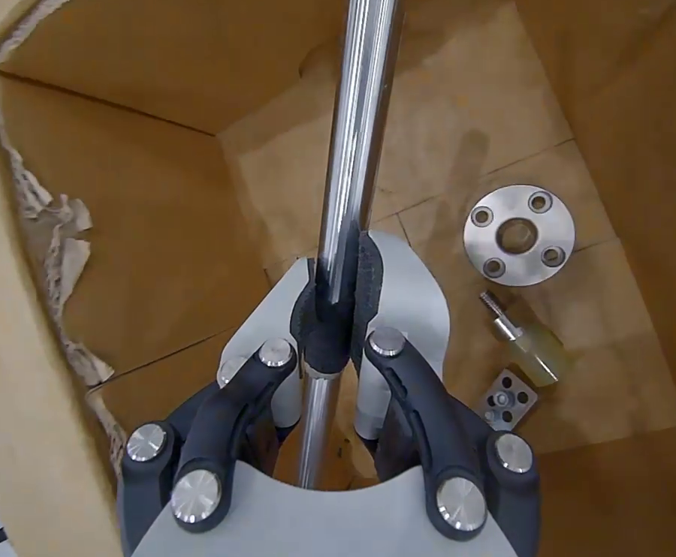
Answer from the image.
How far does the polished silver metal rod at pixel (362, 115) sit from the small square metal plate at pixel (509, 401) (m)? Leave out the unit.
0.190
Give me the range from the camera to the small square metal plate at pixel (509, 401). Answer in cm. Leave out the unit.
21.4
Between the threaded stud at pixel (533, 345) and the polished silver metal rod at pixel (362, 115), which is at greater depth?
threaded stud
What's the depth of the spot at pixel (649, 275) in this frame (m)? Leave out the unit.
0.167
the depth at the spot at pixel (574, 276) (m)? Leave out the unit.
0.204
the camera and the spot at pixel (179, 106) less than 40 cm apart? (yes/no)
Yes.
